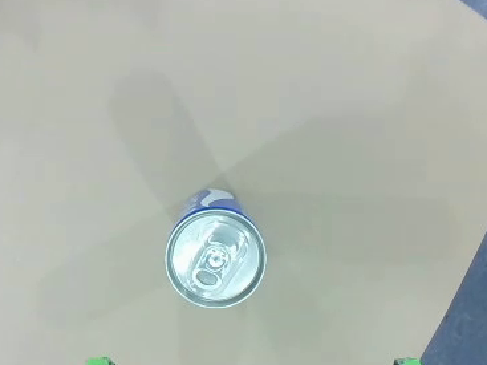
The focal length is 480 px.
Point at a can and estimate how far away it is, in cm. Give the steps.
Position in the image: (214, 248)
Edge pixels: (171, 282), (252, 223)
Size in pixels = √((252 − 171)² + (282 − 223)²) = 100 px
Physical size ≈ 5.3 cm
Distance from the camera = focal length × physical size ÷ size in pixels = 480 × 5.3 ÷ 100 = 25.4 cm
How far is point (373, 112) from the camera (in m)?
0.371
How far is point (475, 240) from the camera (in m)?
0.406
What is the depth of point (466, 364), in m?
1.470
